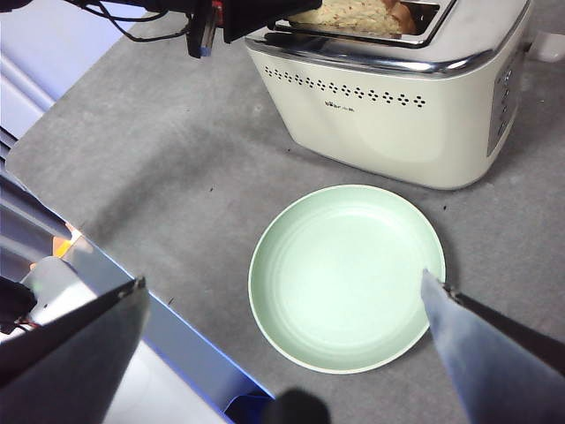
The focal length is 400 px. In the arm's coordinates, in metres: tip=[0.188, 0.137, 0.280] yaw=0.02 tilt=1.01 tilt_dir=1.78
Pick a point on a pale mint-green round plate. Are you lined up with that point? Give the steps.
Pale mint-green round plate: pixel (346, 276)
Spot straight below the gripper: (376, 412)
Offset right in the image ≈ -0.014 m
Offset up in the image ≈ 0.125 m
Image right, in the arm's axes = (cos(yaw), sin(yaw)) = (cos(0.02), sin(0.02)) = (1.000, 0.020)
Image up, in the arm's axes = (-sin(yaw), cos(yaw)) = (-0.020, 1.000)
Move = offset right × image right + offset up × image up = -0.014 × (1.000, 0.020) + 0.125 × (-0.020, 1.000) = (-0.017, 0.125) m
Goal = tip + move = (0.188, 0.137) + (-0.017, 0.125) = (0.171, 0.262) m
Length of the move = √((-0.017)² + 0.125²) = 0.126 m
Lined up (within 0.02 m)? 0.126 ≥ 0.02, so no
